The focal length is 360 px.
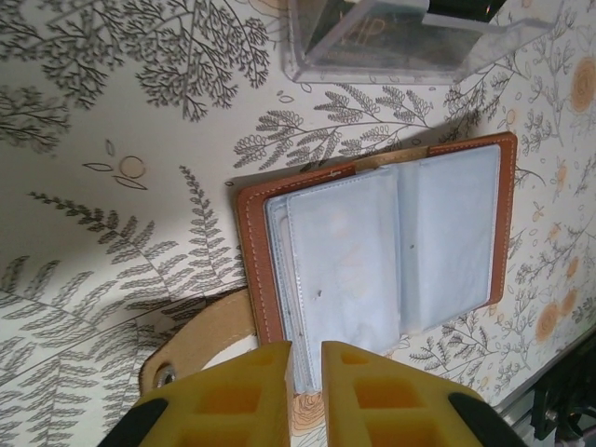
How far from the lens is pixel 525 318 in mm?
302

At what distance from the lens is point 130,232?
120 mm

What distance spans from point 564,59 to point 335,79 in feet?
0.652

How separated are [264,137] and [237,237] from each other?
0.040 meters

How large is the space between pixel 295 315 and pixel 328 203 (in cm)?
4.9

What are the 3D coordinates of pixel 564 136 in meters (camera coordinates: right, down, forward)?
(0.198, -0.066, 0.269)

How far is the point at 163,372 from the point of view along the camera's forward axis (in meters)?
0.119

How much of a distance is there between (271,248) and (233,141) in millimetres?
43

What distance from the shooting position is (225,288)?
0.473 feet

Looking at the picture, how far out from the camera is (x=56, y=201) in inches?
4.22

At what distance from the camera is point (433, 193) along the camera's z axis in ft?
0.581

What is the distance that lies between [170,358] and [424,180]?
13.2cm

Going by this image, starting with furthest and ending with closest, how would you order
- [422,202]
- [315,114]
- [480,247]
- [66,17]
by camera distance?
[480,247], [422,202], [315,114], [66,17]

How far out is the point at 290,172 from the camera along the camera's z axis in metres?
0.148

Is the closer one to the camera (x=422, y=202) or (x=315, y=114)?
(x=315, y=114)

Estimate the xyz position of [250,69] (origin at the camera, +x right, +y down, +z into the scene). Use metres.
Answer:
(-0.018, -0.056, 0.130)

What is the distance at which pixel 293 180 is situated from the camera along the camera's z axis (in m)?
0.145

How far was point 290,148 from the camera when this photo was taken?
14.6 cm

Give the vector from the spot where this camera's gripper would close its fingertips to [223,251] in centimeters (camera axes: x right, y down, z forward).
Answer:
(-3.2, -2.4, 4.6)

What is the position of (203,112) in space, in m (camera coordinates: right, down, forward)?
(-0.034, -0.038, 0.124)

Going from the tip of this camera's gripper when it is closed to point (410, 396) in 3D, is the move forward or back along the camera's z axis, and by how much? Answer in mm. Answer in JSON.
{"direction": "back", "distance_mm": 25}

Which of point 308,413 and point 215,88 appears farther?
point 308,413

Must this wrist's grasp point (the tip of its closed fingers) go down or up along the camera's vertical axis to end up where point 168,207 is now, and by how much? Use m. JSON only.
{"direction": "up", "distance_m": 0.040}

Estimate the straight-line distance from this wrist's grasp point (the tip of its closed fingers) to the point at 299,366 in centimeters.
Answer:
7.9

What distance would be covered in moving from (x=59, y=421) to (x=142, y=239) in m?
0.067

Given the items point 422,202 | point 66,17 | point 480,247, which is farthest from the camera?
point 480,247

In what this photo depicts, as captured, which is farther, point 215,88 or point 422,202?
point 422,202
